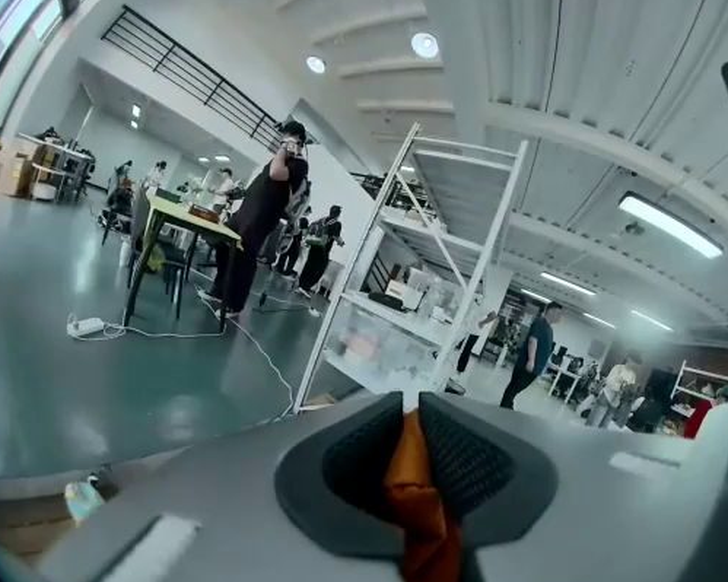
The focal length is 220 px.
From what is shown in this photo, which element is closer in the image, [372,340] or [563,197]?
[372,340]

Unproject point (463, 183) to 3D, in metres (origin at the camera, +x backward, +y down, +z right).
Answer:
(-1.103, -0.632, 0.553)

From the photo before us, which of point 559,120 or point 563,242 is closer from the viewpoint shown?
point 559,120

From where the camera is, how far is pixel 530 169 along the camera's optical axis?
180.3 centimetres

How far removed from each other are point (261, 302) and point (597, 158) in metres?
3.776

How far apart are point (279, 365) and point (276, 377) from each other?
0.534 feet

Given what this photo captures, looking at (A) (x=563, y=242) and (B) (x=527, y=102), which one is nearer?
(B) (x=527, y=102)

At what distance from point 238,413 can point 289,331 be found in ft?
4.112

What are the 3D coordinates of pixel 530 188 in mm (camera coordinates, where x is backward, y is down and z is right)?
(-2102, -1307, 2026)

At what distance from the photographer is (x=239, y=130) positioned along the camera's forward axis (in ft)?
14.200

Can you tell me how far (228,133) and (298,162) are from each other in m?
4.382

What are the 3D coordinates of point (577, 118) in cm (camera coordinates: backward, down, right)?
(-92.7, -137.3, 156.9)

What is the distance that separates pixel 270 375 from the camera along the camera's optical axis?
1.403 meters

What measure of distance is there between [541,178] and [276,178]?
8.903 ft

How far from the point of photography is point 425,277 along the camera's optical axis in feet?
5.471

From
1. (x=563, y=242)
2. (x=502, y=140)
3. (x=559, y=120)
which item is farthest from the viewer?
(x=563, y=242)

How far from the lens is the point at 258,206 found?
5.494 feet

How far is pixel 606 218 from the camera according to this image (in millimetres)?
1599

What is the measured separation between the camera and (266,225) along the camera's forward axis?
1.756 metres

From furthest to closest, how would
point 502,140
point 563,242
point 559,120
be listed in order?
point 563,242 → point 502,140 → point 559,120

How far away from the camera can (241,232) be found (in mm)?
1682

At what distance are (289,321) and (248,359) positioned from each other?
101.7 centimetres

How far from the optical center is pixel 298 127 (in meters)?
1.608
